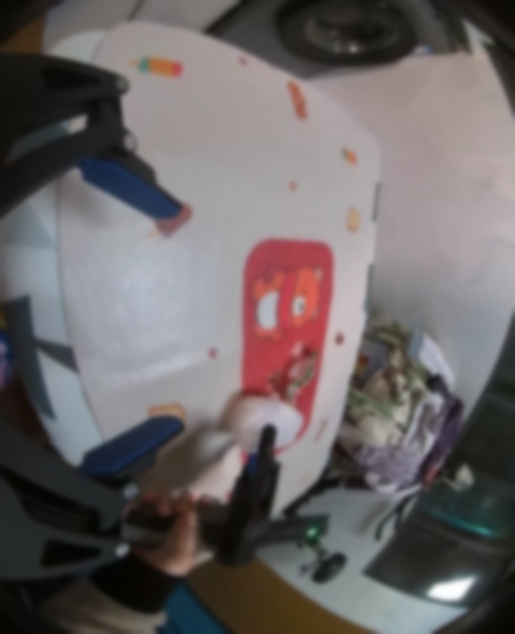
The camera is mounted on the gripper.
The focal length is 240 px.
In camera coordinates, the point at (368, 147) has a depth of 35.5cm.
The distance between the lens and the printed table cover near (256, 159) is 22.5cm.
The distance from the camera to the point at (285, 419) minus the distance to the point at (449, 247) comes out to -42.8cm.
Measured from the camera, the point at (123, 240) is 17.1cm away.
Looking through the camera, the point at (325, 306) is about 38.1cm away.
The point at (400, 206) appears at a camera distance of 82.9cm.
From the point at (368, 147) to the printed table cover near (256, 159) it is 30.6cm.
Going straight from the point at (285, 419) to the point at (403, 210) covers 99.4cm.
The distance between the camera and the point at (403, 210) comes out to 82.8cm.
